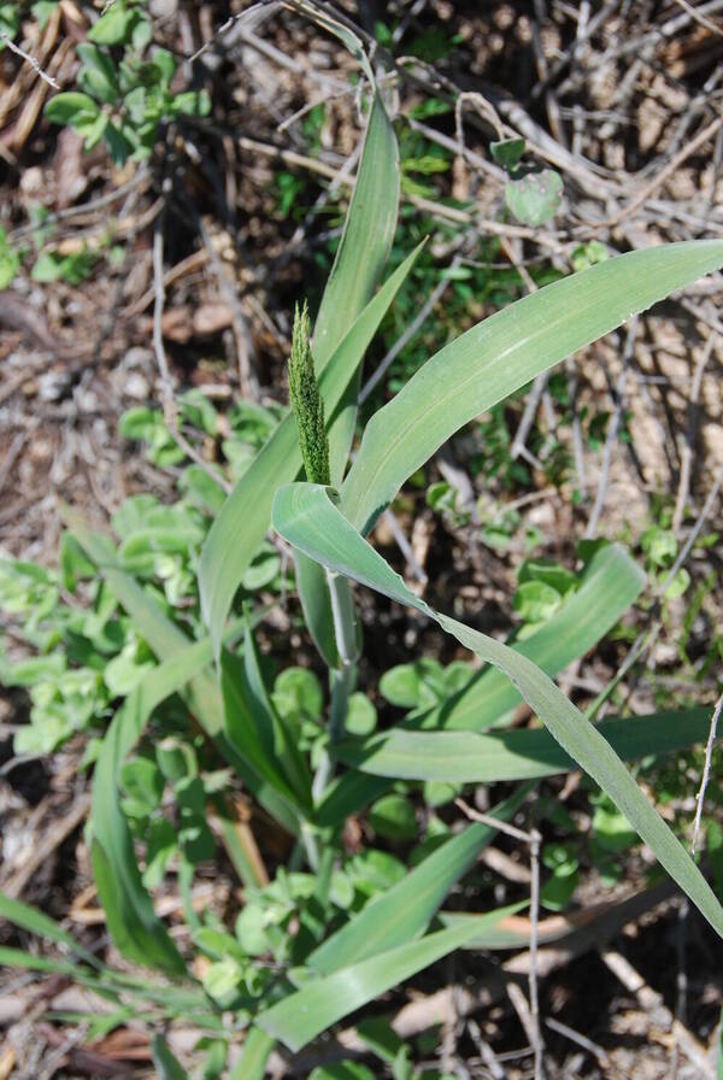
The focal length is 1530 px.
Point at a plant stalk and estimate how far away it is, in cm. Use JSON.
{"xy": [341, 671], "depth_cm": 74.6}
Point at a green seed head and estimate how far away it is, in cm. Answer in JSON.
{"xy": [309, 403], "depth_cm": 57.5}
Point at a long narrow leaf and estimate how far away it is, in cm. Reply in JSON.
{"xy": [278, 469], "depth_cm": 69.2}
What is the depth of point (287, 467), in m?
0.692
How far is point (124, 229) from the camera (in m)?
1.038
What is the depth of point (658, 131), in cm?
93.5
